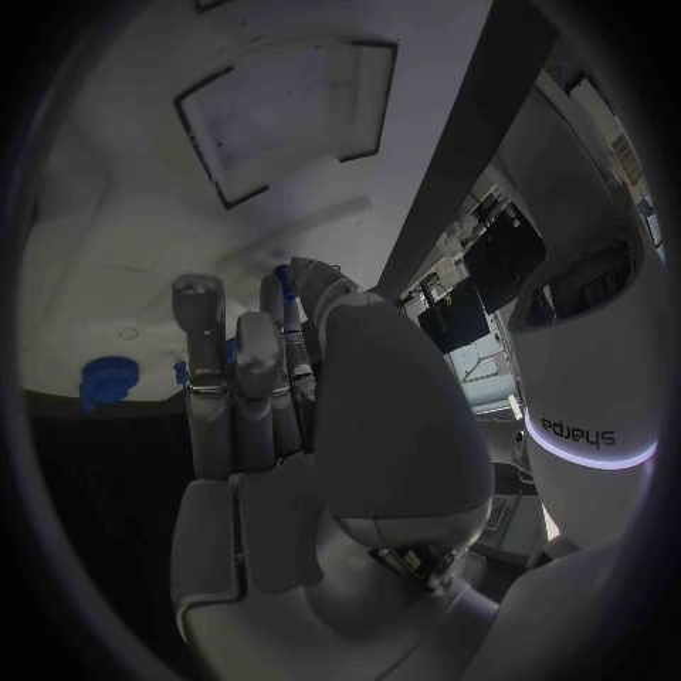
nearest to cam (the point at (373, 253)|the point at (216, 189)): point at (216, 189)
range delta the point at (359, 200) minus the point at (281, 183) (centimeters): 4
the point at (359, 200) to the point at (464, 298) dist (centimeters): 137
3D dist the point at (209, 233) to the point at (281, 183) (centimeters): 4
